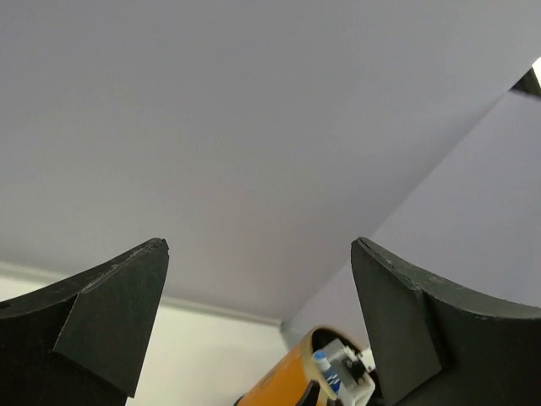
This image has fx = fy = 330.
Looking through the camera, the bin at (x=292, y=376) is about 589 millimetres away.
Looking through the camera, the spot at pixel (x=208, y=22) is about 528 millimetres away.
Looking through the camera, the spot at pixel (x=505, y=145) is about 782 millimetres away.
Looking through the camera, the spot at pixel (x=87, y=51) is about 501 millimetres away.
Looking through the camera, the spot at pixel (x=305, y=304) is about 1091 millimetres away.
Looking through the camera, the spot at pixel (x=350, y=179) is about 839 millimetres away.
